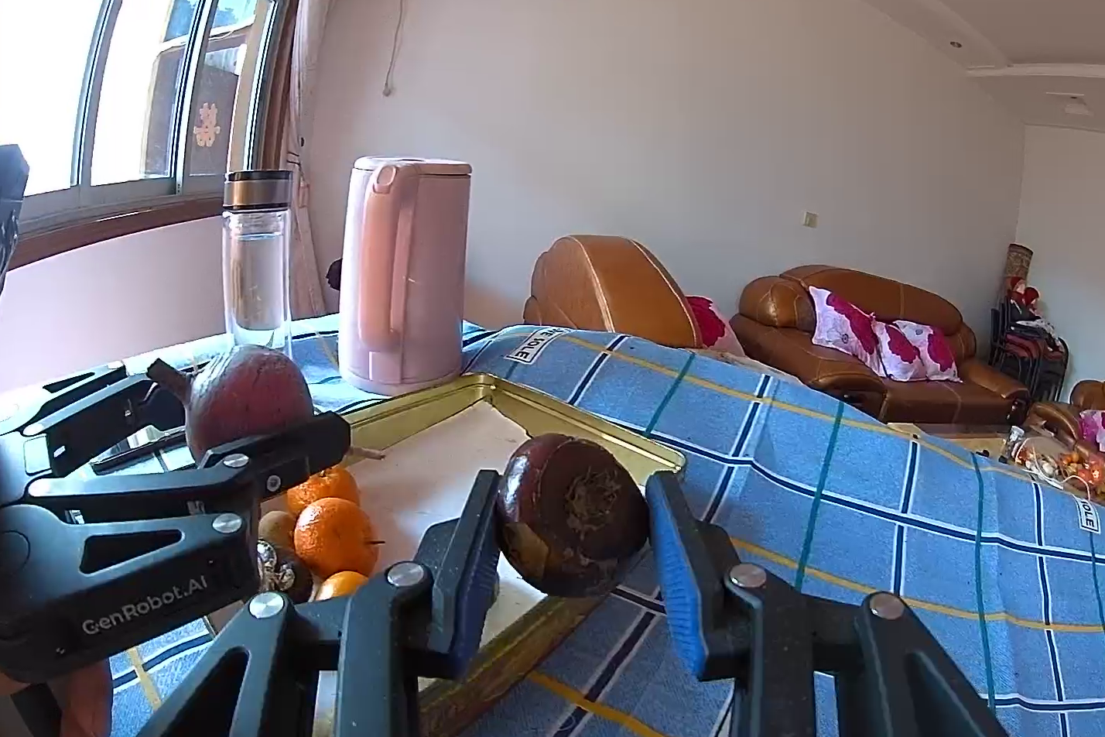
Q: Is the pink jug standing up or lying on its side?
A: The pink jug is standing up.
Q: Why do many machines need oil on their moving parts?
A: Oil reduces friction, so the parts move smoothly and wear out more slowly.
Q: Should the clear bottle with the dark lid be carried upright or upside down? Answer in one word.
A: Upright
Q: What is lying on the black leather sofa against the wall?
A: The sofa is brown rather than black, and white cushions with pink flower patterns are on it.
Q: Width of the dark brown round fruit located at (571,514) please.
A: 3.6cm
